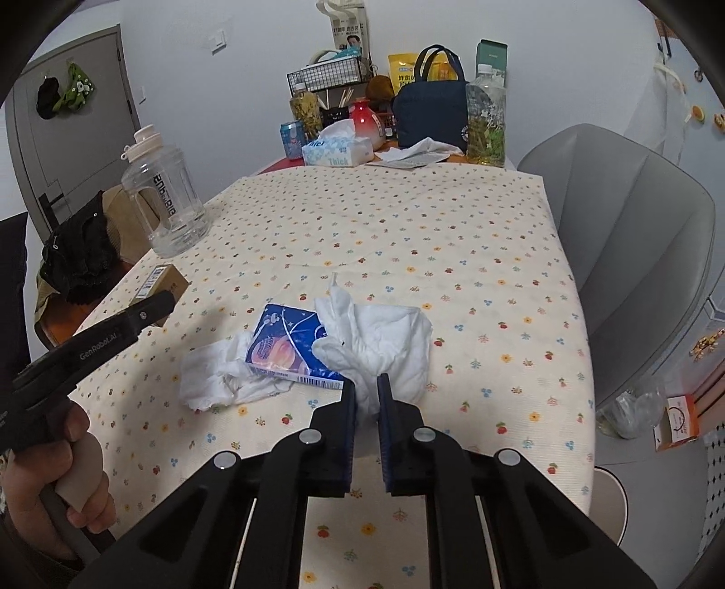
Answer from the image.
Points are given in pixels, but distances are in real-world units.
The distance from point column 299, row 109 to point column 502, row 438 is 0.877 m.
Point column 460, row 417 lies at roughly 0.160 m from the camera.
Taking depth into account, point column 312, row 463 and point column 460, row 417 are 0.120 m apart.
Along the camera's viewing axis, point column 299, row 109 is 0.643 m out.
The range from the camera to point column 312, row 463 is 0.070 m.
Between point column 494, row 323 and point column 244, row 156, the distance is 1.271 m.
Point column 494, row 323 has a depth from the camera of 0.207 m.
